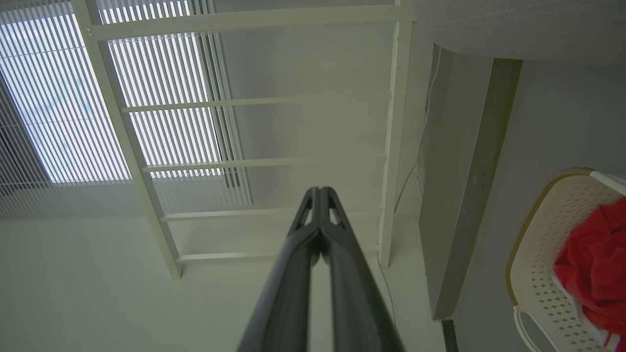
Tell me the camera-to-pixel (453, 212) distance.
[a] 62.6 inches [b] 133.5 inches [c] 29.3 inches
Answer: c
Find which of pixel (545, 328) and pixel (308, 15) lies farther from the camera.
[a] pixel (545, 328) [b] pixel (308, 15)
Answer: b
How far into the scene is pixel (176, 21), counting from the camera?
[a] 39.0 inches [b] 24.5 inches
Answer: b
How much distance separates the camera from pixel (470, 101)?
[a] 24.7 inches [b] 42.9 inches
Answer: a
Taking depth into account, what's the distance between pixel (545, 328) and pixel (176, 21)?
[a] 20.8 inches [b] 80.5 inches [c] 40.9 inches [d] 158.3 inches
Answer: c
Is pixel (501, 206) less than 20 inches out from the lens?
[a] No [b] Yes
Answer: a
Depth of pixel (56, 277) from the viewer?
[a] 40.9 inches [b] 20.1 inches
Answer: a
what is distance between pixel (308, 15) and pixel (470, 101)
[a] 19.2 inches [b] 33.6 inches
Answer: a
